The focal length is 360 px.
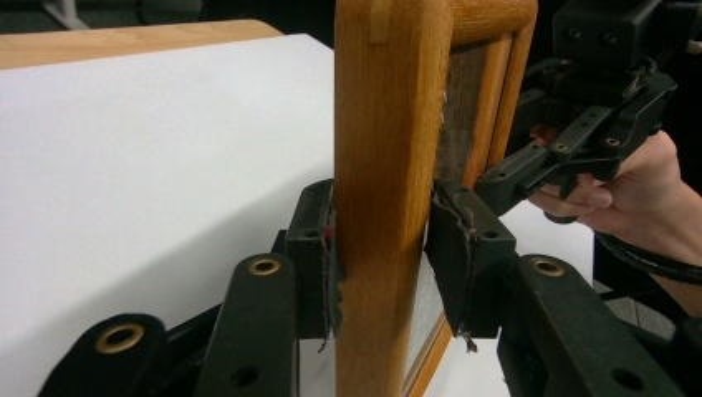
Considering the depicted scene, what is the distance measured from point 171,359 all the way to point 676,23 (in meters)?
0.25

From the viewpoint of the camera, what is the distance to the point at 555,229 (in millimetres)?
410

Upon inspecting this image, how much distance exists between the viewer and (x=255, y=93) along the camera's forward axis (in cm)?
39.1

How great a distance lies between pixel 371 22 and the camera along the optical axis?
0.222ft

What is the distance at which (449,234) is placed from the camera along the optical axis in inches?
3.29

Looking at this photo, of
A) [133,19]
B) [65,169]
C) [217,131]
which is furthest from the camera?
[133,19]

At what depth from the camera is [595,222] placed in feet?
0.82

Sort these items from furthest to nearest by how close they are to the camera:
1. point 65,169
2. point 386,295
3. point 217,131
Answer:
point 217,131 > point 65,169 > point 386,295

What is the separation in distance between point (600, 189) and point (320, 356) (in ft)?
0.64

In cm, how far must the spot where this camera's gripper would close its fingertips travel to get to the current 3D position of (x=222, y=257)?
15.4

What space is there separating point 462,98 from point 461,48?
0.89 inches

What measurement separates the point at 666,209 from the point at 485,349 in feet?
0.49

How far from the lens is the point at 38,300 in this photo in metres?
0.18

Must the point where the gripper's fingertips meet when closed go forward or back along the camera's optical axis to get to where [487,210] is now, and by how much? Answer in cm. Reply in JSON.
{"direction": "back", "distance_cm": 3.0}

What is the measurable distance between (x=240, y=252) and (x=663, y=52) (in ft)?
0.90

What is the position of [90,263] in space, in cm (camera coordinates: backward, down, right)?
(-19.9, 3.6, -14.6)

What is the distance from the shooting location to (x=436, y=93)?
0.235ft

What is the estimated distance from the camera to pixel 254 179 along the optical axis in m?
0.29

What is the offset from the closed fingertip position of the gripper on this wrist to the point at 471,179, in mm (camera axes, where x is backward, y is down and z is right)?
(-55, -17, 47)

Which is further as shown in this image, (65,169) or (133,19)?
(133,19)

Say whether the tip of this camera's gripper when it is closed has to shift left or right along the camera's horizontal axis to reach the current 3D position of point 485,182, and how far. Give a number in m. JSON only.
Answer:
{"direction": "right", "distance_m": 0.051}

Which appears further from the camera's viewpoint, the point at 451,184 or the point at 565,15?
the point at 565,15

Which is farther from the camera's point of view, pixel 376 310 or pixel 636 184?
pixel 636 184

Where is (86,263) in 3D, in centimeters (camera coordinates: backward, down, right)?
(-19.8, 3.6, -14.7)

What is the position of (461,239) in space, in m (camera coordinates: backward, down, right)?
(-0.077, 0.009, 0.023)

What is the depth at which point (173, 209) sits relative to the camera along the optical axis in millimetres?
245

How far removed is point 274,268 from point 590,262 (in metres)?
0.42
